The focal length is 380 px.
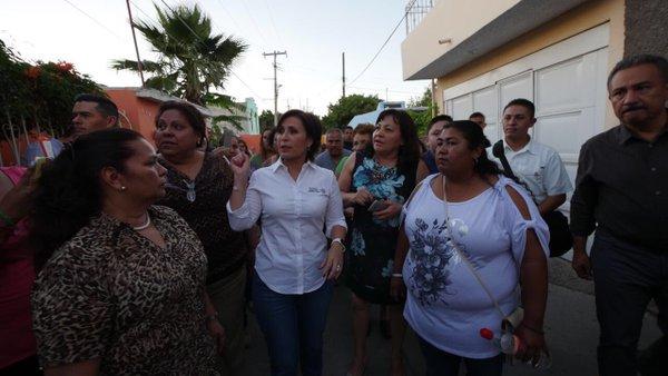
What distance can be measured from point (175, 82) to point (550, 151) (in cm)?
1110

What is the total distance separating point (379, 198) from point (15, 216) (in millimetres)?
1979

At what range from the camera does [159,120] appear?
7.60 ft

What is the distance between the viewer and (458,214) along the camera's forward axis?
1931mm

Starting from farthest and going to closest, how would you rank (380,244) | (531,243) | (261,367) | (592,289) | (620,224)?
(592,289) > (261,367) > (380,244) > (620,224) > (531,243)

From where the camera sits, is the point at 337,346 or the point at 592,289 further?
the point at 592,289

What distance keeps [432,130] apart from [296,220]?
88.7 inches

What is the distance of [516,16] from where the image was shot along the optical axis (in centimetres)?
530

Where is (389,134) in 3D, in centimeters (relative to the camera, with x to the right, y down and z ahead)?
(40, -39, 274)

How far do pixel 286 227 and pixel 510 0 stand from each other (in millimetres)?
4550

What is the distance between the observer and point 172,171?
224 cm

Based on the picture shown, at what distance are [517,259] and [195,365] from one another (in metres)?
1.55

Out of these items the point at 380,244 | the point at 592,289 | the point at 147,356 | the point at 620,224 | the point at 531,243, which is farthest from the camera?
the point at 592,289

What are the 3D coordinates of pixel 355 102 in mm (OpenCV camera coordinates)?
(1607, -6306, 28203)

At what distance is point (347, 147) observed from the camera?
25.9 ft

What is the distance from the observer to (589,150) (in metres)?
2.38

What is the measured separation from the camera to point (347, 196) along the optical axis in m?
2.78

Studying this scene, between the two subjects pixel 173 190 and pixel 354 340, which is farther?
pixel 354 340

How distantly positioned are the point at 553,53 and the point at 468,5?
5.31 ft

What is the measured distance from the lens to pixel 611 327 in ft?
7.07

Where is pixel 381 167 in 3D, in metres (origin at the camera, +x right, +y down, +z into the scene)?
(0.35, -0.15, 2.80)

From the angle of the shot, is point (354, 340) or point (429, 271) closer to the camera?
point (429, 271)

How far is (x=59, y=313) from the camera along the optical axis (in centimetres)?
115
